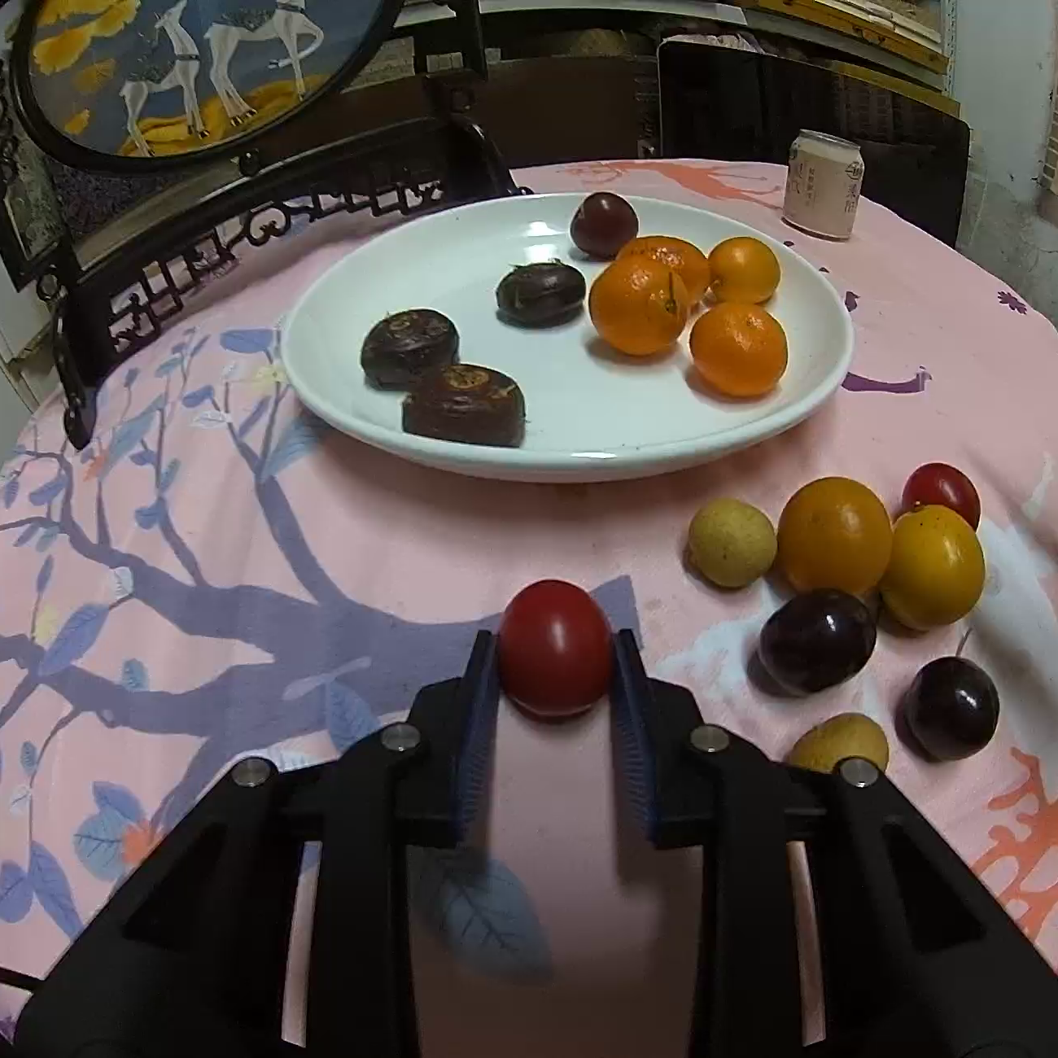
If the camera moved only as far as the dark cherry at (603, 225) is away, would it still fall short of the red cherry tomato at (554, 646)? -> No.
Which of the red cherry tomato at (554, 646) or the dark cherry at (603, 225) could a straight wire from the camera reach only using the longer length? -> The dark cherry.
